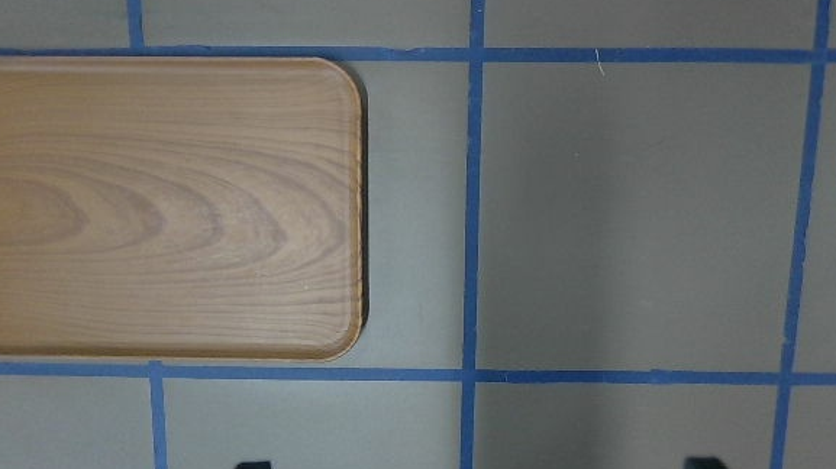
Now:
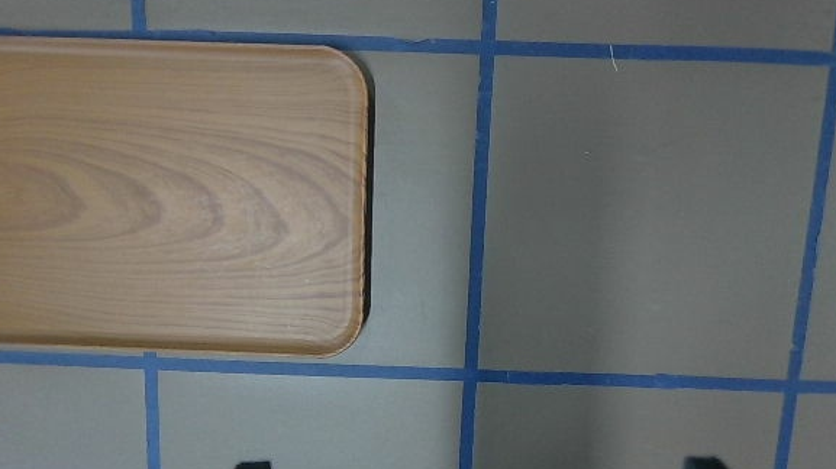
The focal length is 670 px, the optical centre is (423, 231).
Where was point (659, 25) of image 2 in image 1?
[644, 28]
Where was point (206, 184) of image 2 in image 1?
[205, 195]
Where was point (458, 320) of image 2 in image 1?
[455, 322]
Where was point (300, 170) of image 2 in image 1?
[297, 178]
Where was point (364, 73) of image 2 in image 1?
[356, 82]
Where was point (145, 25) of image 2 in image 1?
[142, 42]
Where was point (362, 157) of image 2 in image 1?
[357, 164]
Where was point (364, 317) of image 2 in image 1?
[363, 321]
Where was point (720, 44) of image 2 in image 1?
[704, 45]
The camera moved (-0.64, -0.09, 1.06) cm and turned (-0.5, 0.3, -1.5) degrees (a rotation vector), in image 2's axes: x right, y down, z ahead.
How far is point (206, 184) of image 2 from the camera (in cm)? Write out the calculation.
Match in image 1: (205, 195)
Lens distortion: small
With the camera's turn undone = (205, 195) rotated by (0.5, -0.3, 1.5) degrees = (202, 183)
Disparity in x = 202 − 206 = -4 px, too small to triangulate
Estimated depth ≈ 48.2 cm
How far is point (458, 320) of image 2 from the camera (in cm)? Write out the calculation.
Match in image 1: (455, 322)
Lens distortion: small
With the camera's turn undone = (455, 322) rotated by (0.5, -0.3, 1.5) degrees = (449, 317)
Disparity in x = 449 − 458 = -9 px, too small to triangulate
Estimated depth ≈ 49.8 cm
